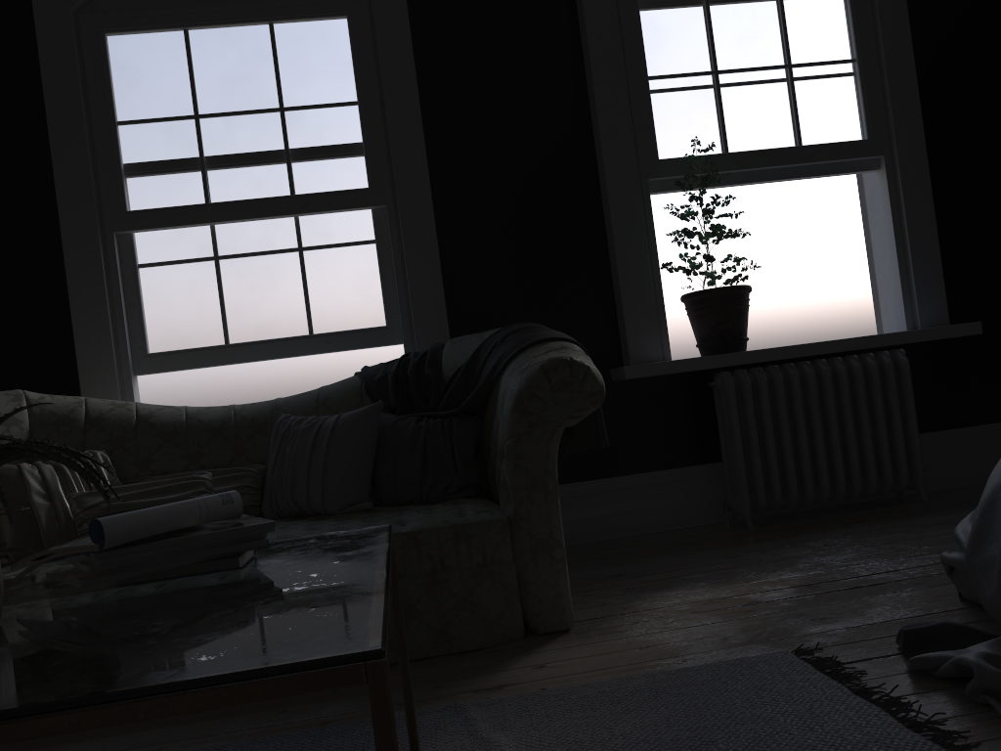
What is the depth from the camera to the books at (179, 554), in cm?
169.2
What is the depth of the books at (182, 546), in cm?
168.7
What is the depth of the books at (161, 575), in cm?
168.1
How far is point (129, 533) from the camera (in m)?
1.615
